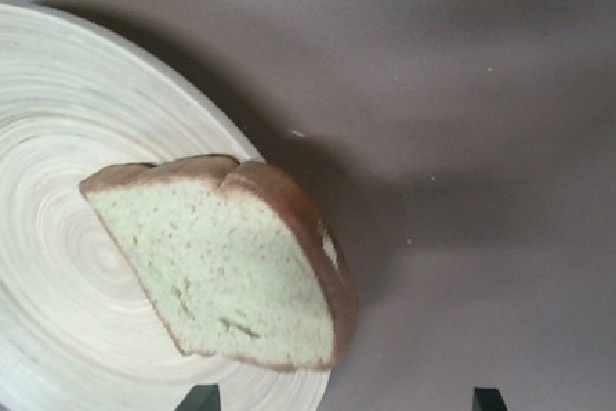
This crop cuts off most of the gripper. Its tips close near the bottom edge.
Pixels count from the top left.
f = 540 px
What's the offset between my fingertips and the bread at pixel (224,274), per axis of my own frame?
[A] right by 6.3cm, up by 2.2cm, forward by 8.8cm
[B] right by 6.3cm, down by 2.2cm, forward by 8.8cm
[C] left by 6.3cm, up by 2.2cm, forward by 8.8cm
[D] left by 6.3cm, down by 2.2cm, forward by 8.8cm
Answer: [C] left by 6.3cm, up by 2.2cm, forward by 8.8cm
